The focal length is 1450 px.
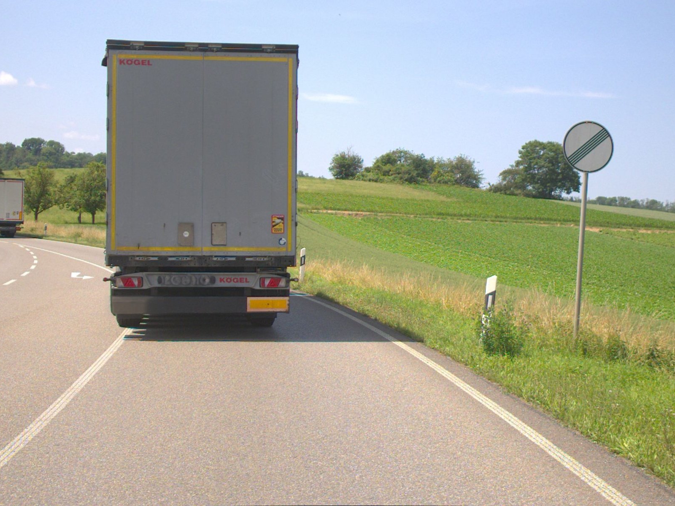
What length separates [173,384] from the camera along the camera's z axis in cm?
1410

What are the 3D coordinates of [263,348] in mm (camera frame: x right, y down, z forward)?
(-944, 1210, 18421)

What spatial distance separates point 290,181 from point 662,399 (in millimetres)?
7549

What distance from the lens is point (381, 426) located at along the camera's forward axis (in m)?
11.3

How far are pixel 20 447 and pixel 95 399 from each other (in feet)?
8.78

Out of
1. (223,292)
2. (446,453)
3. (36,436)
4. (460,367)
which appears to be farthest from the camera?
(223,292)

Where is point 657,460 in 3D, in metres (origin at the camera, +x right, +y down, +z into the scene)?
(2.07, 1.34, 9.37)

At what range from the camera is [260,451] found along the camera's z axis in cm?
1005

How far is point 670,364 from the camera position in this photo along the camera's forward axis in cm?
1574

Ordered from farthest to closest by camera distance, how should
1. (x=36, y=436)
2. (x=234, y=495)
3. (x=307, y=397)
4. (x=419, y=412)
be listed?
(x=307, y=397), (x=419, y=412), (x=36, y=436), (x=234, y=495)

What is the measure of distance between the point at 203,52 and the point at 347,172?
242cm

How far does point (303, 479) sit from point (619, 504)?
1950 millimetres

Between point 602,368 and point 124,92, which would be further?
point 124,92

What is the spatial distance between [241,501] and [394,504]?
86 cm

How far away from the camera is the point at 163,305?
61.8ft

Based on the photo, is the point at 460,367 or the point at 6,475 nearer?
the point at 6,475

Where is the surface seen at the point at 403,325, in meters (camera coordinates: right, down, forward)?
(1.05, 1.13, 22.84)

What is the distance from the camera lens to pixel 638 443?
9941 millimetres

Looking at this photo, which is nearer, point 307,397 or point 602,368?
point 307,397

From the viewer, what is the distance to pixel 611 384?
13219mm

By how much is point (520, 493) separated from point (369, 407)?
413 cm

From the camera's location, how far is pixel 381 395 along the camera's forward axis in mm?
13321

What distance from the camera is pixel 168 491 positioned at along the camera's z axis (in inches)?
335
